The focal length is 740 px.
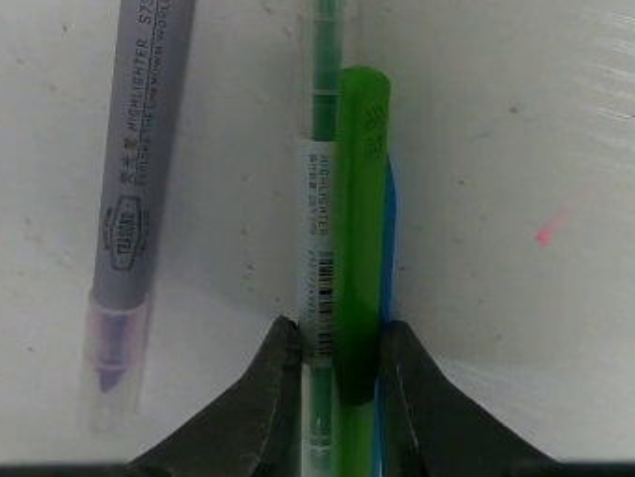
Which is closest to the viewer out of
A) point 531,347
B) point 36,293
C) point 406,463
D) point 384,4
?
point 406,463

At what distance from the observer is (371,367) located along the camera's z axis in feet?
0.454

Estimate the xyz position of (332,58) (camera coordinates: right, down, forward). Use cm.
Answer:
(0.3, -3.0, 12.4)

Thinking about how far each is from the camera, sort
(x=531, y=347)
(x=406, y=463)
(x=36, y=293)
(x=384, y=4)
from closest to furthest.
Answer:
1. (x=406, y=463)
2. (x=384, y=4)
3. (x=531, y=347)
4. (x=36, y=293)

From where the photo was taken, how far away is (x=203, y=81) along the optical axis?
0.436 feet

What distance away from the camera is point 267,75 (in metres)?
0.129

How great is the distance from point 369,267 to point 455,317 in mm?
24

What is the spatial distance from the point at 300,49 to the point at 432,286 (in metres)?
0.051

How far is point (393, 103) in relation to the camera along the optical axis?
4.93 inches

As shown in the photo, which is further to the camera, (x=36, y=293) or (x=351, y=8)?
(x=36, y=293)

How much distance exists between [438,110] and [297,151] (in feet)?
0.083

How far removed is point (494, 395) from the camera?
5.87 inches

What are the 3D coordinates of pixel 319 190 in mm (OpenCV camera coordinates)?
(0, -8, 126)

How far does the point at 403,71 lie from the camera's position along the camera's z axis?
0.122 m

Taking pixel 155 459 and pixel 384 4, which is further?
pixel 384 4

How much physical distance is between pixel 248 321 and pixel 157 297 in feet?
0.068

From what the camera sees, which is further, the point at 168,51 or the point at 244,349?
the point at 244,349

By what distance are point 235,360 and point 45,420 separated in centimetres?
6.0

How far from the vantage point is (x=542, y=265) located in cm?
13.2

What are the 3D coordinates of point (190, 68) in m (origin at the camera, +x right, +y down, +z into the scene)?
(-0.023, -0.031, 0.132)

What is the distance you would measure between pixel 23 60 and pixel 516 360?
11.2 centimetres

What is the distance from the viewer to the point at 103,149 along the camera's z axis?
145 millimetres

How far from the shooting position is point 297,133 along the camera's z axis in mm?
131
